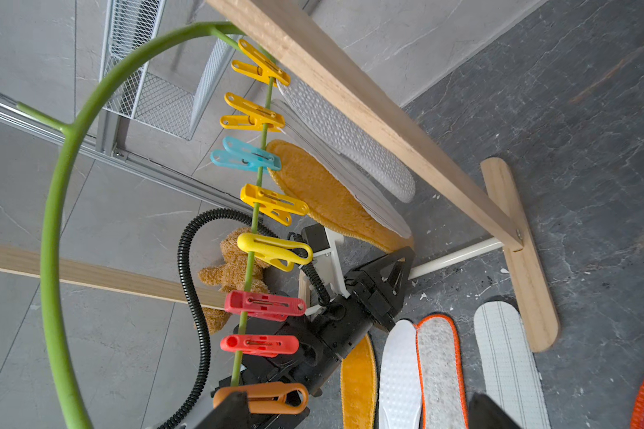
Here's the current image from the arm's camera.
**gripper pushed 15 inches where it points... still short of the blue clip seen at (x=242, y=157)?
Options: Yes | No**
No

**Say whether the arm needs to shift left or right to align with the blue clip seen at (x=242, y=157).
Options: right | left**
left

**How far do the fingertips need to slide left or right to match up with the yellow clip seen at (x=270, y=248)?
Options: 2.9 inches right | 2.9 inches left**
2.9 inches left

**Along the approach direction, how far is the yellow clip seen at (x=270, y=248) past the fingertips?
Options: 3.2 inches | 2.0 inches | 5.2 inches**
5.2 inches

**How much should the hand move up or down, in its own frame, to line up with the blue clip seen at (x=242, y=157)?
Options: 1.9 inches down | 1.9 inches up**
1.9 inches up

